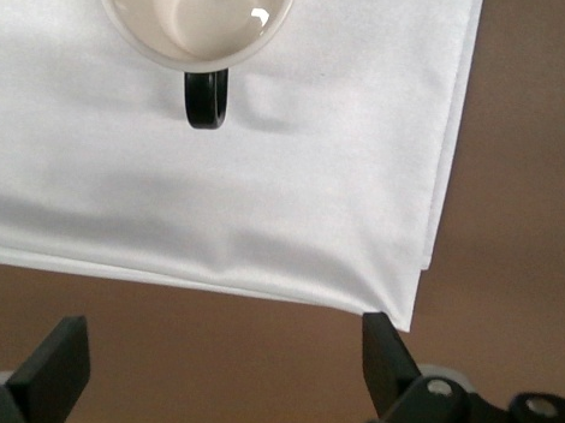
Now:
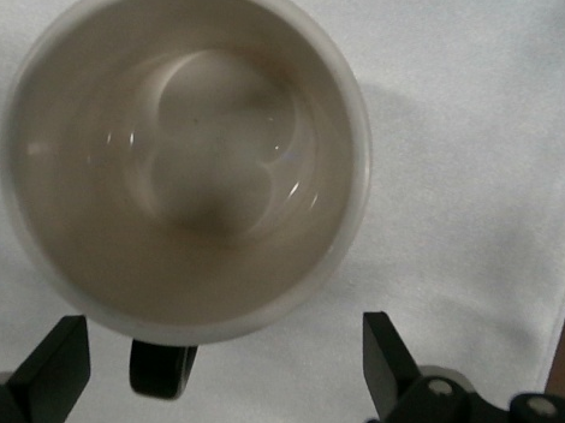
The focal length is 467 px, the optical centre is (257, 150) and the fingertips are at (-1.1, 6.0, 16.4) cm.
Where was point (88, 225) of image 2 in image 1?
[146, 36]
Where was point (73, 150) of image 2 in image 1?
out of view
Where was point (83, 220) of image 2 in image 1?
[143, 33]
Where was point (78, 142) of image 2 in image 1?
out of view
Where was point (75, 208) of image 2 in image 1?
[137, 26]
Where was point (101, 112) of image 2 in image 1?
out of view
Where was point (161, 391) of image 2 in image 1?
[206, 119]
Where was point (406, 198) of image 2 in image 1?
[351, 8]
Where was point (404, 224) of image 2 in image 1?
[352, 26]
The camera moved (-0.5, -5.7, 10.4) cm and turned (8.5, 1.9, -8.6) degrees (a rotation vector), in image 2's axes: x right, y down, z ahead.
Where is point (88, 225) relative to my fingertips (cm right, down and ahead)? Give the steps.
Match in image 1: (146, 36)
Lens distortion: small
Without the rotation = (146, 36) rotated by (-8.5, -1.9, 8.6) degrees = (146, 91)
Disparity in y = 91 - 225 = -134 px
Pixels from centre = 91 - 150 = -59 px
Depth = (focal length * move down - pixels from centre * move ahead) / disparity = (467 * (-5.7) - (-59) * 10.4) / (-134) = (-2661.9 - (-613.6)) / (-134) = -2048.3 / (-134) = 15.3 cm
Right of the camera = (x - centre x) * depth / focal length = (88 - 257) * 15.3 / 467 = -5.5 cm
Down from the camera = (y - centre y) * depth / focal length = (225 - 150) * 15.3 / 467 = 2.5 cm
Offset = (right, down, depth) - fingertips = (-5.5, 2.5, 15.3) - (-1.1, 6.0, 16.4) = (-4.4, -3.5, -1.1) cm
Between the fingers? no
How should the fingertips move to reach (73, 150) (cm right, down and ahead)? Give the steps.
Match in image 1: out of view, so can't triangulate
Depth ≈ 16.0 cm
Right of the camera = (x - centre x) * depth / focal length = (73 - 257) * 16.0 / 467 = -6.3 cm
Down from the camera = (y - centre y) * depth / focal length = (150 - 150) * 16.0 / 467 = 0.0 cm
Offset = (right, down, depth) - fingertips = (-6.3, 0.0, 16.0) - (-1.1, 6.0, 16.4) = (-5.2, -6.0, -0.4) cm
Between the fingers? no
